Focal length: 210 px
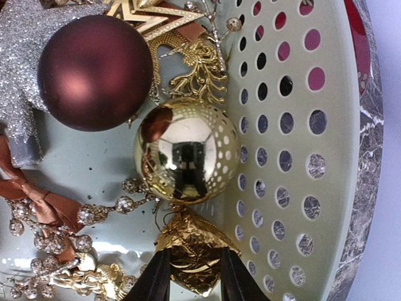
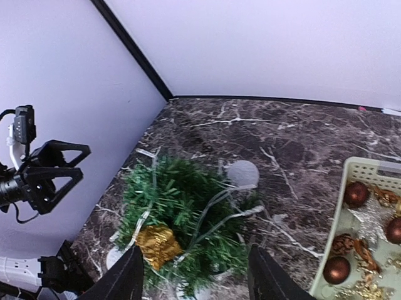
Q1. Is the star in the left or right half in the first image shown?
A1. Left

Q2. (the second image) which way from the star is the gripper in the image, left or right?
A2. Left

